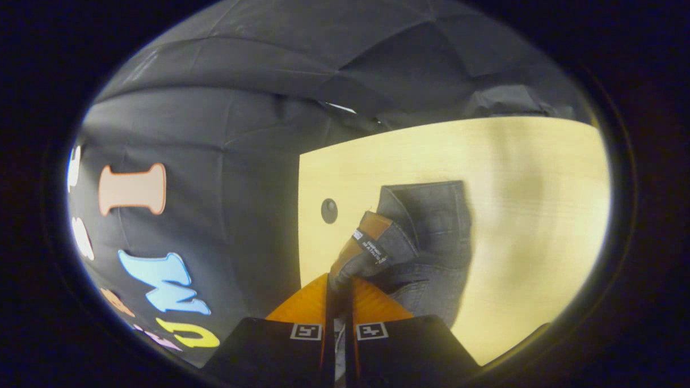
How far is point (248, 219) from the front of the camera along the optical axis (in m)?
0.541

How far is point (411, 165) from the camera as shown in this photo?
215 mm

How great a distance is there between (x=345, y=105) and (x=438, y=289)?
2.384ft

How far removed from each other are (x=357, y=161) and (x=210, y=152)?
481 mm

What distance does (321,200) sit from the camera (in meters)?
0.370

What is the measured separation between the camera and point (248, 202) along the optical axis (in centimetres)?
54.0

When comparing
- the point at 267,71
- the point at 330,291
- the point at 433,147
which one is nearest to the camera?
the point at 330,291

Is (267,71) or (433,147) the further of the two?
(267,71)

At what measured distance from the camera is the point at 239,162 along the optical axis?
1.679 feet

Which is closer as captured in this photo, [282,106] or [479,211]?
[479,211]

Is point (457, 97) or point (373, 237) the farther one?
point (457, 97)

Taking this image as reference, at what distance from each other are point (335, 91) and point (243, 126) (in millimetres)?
341

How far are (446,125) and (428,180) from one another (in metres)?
0.082

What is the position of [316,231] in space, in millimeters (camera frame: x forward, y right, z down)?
(394, -64, 94)

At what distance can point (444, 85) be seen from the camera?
499 mm

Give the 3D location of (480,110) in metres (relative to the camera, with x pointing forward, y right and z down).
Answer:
(0.577, 0.623, -0.440)

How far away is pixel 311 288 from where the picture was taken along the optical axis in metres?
0.114

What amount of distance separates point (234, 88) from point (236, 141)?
8.59 inches

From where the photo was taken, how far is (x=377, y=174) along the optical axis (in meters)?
0.253

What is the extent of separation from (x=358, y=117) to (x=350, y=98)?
19.1cm

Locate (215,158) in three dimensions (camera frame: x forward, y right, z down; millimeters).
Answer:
(461, -406, -131)

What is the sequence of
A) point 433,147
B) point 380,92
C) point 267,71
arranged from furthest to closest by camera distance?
1. point 380,92
2. point 267,71
3. point 433,147

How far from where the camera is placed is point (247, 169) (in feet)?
1.739
